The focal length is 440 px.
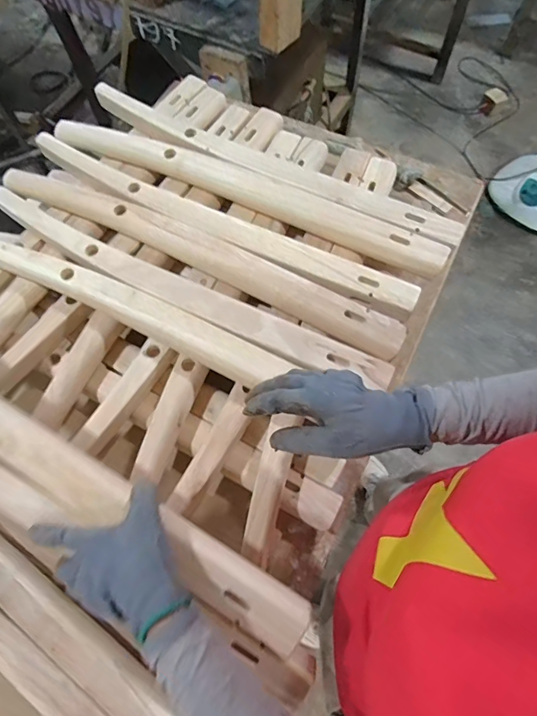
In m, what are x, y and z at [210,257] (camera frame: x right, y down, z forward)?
(-0.077, -0.132, 0.580)

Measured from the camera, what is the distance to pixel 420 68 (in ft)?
6.525

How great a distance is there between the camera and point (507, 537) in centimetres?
24.5

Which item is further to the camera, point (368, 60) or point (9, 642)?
point (368, 60)

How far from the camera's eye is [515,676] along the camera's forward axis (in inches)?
7.84

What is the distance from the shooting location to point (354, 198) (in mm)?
603

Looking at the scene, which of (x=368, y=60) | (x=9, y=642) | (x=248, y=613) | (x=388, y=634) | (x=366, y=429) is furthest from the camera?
(x=368, y=60)

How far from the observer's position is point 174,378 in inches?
21.31

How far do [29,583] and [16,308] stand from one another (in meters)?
0.346

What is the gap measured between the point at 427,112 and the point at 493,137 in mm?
302

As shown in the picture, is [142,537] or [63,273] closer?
[142,537]

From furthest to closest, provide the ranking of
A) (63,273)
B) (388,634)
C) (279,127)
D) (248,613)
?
1. (279,127)
2. (63,273)
3. (248,613)
4. (388,634)

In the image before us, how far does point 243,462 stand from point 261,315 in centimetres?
18.0

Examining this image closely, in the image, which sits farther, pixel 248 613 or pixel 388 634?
pixel 248 613

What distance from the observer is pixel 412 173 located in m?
0.729

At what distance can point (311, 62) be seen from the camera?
4.531 ft

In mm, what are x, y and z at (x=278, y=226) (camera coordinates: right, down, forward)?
(14, -190, 637)

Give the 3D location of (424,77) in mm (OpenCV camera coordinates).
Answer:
(712, -1278, 2008)

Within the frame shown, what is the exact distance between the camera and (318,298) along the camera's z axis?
0.542 metres

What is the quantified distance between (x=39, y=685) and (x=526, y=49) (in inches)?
108.36

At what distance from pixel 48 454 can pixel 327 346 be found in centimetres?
31.5

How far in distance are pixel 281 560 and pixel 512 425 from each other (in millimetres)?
308

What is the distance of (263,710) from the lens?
0.321 m
